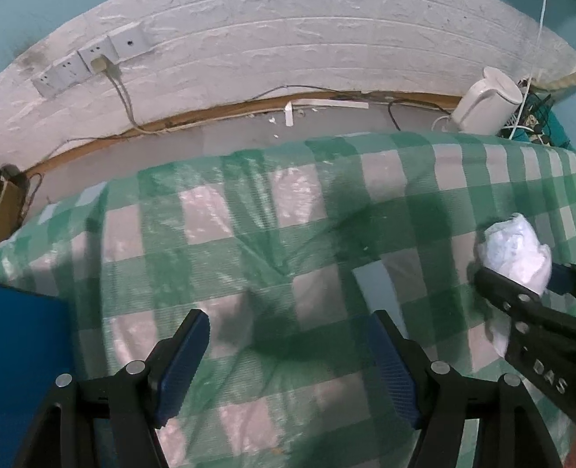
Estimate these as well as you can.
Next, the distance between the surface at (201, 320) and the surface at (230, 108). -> It's about 0.664 meters.
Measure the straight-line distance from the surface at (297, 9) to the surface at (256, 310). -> Estimated: 0.554 meters.
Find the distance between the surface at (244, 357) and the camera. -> Its depth is about 0.142 meters.
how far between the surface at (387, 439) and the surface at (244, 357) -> Looks like 0.110 meters.
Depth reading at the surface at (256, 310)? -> The surface at (256, 310) sits about 0.151 meters away.
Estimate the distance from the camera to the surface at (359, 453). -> Depth: 0.126 meters.
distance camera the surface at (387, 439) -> Approximately 0.130 meters.
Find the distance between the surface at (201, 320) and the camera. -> The depth is 0.102 meters.
